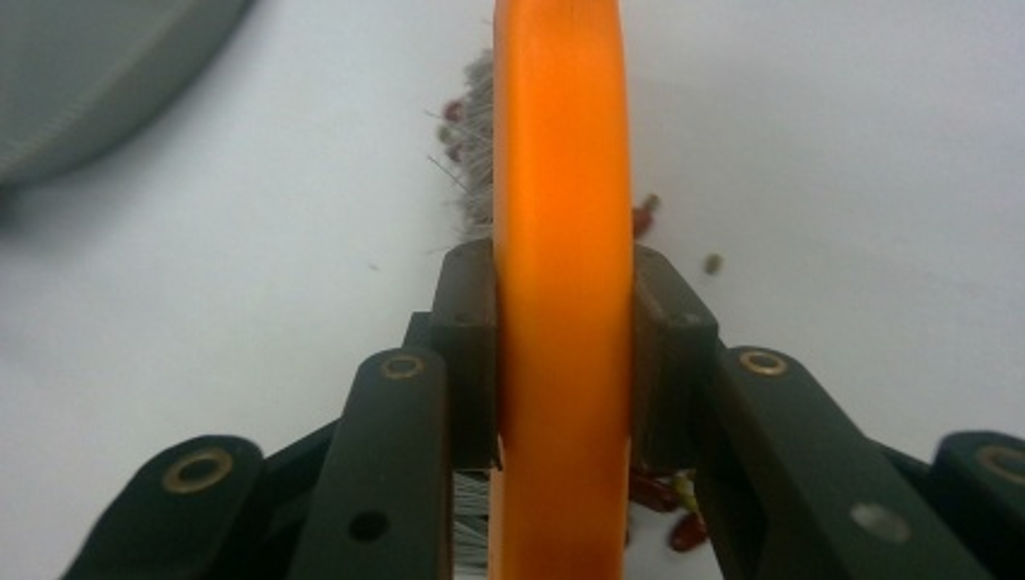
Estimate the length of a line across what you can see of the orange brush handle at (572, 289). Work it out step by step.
Real size: about 1.9 cm
Edges: (499, 289), (630, 290)
Size in the image = sqrt((630 - 499)^2 + (290 - 289)^2) = 131 px
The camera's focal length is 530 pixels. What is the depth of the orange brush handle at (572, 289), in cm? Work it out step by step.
Depth = focal length * real size / size in the image = 530 * 1.9 / 131 = 7.7 cm
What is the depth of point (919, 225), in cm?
13.0
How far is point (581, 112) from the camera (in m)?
0.08
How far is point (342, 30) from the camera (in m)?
0.19
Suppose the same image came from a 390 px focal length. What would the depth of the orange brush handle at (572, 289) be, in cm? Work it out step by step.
Depth = focal length * real size / size in the image = 390 * 1.9 / 131 = 5.7 cm
